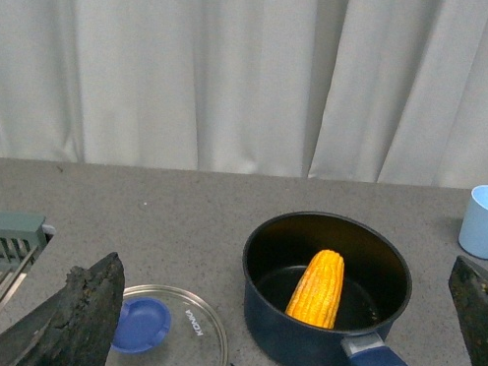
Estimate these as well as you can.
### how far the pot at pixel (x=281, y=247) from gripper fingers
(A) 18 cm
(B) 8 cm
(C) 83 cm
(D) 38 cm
(D) 38 cm

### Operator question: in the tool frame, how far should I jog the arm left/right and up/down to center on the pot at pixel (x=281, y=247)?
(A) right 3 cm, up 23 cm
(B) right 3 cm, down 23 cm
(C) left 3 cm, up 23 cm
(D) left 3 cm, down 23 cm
(B) right 3 cm, down 23 cm

